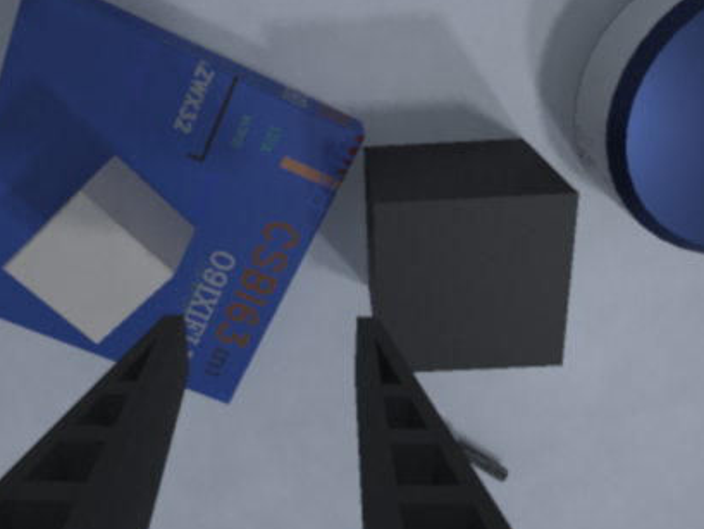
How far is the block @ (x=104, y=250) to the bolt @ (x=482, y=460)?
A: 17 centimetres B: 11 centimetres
A
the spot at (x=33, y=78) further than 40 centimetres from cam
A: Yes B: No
B
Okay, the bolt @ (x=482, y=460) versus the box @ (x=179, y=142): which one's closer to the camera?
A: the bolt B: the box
B
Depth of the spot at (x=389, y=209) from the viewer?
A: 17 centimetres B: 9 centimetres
A
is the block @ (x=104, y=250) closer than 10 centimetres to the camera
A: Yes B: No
B
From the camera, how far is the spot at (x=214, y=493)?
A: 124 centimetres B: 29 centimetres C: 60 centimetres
B
